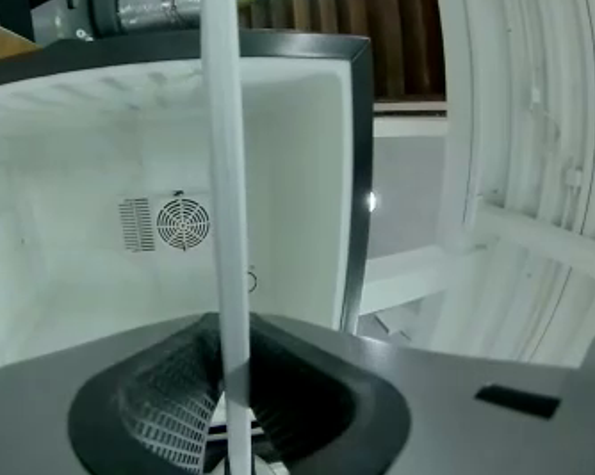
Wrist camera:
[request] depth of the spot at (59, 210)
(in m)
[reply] 0.303 m
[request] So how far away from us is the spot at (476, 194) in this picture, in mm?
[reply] 1568 mm
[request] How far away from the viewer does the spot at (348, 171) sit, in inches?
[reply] 8.4 in
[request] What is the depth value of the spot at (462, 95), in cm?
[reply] 144.9 cm
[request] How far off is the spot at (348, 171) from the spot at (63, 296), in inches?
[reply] 18.7 in
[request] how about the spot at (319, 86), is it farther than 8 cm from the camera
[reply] yep
